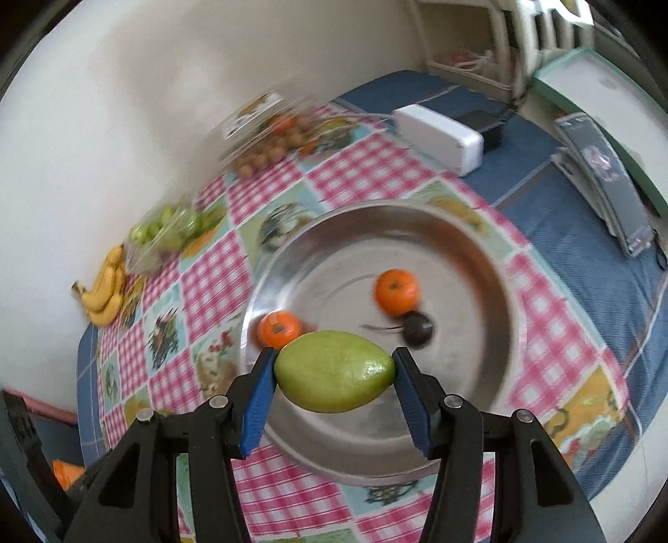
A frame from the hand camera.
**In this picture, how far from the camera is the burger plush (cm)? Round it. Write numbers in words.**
not in the image

**Point to the large green fruit.**
x=334, y=371

**I want to know how far the spot at pixel x=227, y=291 is from the camera. [cm] Round it. Write numbers in words.**
thirty centimetres

